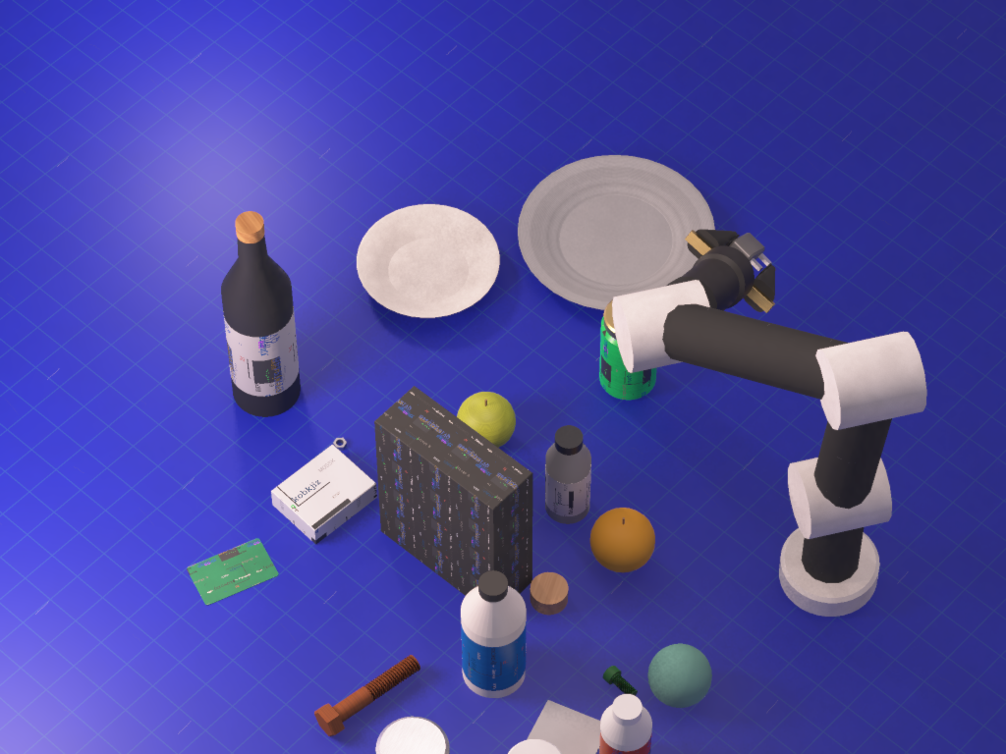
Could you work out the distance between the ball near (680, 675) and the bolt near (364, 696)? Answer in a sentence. The bolt near (364, 696) lies at a distance from the ball near (680, 675) of about 0.33 m.
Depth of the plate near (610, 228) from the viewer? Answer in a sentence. The range from the camera to the plate near (610, 228) is 3.96 m.
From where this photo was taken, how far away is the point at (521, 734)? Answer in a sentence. The estimated depth of the point at (521, 734) from the camera is 3.57 m.
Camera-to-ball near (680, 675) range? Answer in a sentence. The range from the camera to the ball near (680, 675) is 3.54 m.
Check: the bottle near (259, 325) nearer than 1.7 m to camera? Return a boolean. false
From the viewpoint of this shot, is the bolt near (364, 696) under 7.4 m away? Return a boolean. true
